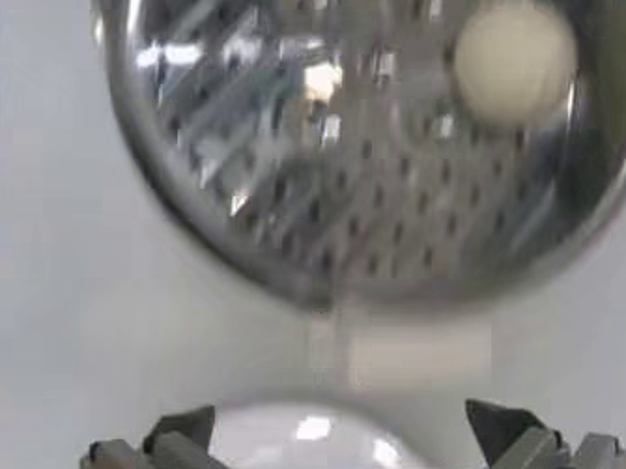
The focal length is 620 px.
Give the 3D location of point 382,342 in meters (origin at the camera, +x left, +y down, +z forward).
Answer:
(-0.058, 0.090, 0.508)

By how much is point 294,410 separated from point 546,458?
0.32m

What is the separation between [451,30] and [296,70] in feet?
0.32

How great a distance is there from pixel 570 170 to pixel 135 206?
0.31 metres

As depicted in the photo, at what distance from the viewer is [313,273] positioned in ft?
1.12

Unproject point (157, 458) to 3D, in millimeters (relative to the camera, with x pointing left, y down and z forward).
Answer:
(43, 62, 167)

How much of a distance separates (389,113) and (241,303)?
0.666 feet

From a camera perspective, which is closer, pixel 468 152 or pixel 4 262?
pixel 468 152

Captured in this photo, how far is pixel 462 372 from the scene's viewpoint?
1.701 ft

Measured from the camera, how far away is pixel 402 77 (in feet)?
1.20

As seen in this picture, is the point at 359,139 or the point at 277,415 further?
the point at 277,415

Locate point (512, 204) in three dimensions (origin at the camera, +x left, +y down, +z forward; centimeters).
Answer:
(-11.9, -1.7, 36.7)

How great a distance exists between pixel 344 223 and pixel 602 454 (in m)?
0.21

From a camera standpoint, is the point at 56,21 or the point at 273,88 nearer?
the point at 273,88

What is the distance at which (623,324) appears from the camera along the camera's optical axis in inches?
21.87

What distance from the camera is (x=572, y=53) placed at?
36.1 cm

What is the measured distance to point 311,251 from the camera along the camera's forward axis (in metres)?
0.34

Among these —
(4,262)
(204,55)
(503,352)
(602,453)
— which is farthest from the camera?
(503,352)

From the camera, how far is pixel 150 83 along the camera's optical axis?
337mm

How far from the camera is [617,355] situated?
551 mm

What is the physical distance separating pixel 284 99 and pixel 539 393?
0.35 m

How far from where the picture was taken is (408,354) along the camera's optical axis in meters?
0.51

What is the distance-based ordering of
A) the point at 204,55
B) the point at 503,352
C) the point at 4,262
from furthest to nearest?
the point at 503,352, the point at 4,262, the point at 204,55
